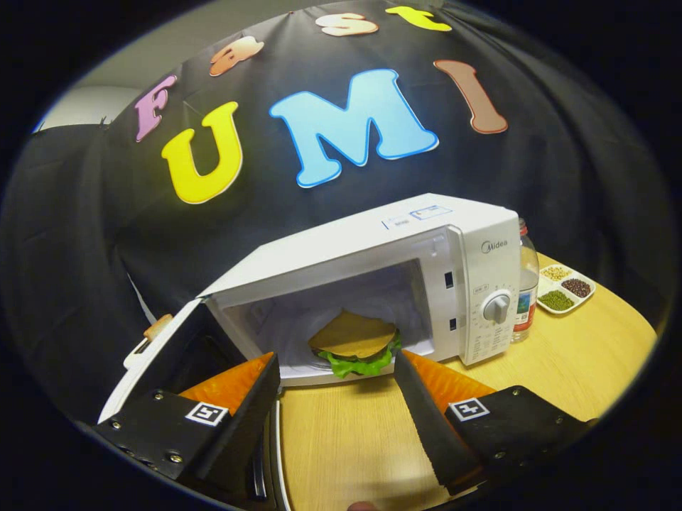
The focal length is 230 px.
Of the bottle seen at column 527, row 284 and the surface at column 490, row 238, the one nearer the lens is the surface at column 490, row 238.
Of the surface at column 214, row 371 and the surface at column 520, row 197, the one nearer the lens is the surface at column 214, row 371.
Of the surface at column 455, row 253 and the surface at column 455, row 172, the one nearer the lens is the surface at column 455, row 253.
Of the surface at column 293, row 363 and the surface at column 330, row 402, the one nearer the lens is the surface at column 330, row 402.
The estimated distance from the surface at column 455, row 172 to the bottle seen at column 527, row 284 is 0.37 m.
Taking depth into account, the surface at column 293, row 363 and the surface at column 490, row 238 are 0.35 m apart.
